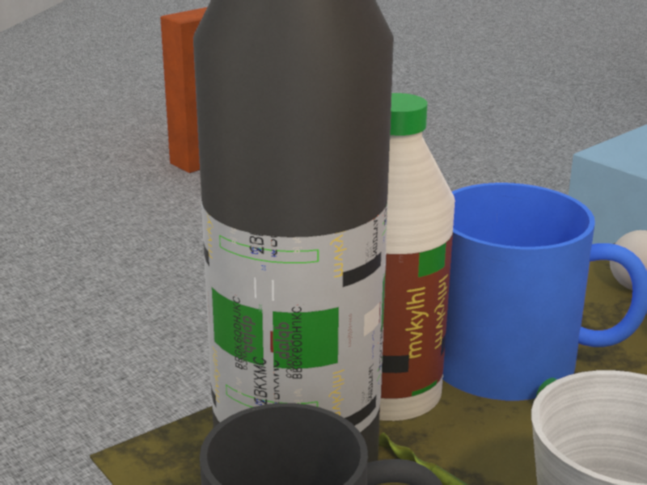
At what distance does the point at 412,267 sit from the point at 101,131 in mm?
3012

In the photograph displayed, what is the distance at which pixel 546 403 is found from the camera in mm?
478

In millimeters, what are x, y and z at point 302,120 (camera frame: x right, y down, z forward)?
(-9, -50, 425)

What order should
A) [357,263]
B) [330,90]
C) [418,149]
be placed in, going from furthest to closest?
[418,149] > [357,263] > [330,90]

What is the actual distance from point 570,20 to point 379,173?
455.3 cm

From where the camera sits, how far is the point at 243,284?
18.36 inches

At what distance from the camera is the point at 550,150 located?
3294 millimetres

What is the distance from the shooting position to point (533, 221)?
64.7 centimetres

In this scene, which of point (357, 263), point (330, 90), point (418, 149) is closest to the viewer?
point (330, 90)

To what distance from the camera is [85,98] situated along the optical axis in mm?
3730

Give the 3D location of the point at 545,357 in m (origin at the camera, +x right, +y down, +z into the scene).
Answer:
(0.129, 0.067, 0.597)

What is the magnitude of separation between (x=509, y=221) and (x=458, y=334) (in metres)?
0.092

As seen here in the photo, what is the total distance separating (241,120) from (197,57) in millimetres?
36

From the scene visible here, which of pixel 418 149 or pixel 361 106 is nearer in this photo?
pixel 361 106

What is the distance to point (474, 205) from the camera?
643 millimetres

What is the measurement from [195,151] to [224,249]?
2.660m

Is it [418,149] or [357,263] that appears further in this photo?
[418,149]

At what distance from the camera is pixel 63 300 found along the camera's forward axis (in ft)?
7.938

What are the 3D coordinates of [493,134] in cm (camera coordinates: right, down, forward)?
(56.5, -35.9, 342.1)

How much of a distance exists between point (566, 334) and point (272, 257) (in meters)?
0.224

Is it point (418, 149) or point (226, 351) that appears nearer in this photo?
point (226, 351)

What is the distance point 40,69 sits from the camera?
13.230 feet

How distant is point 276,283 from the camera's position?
0.460 m
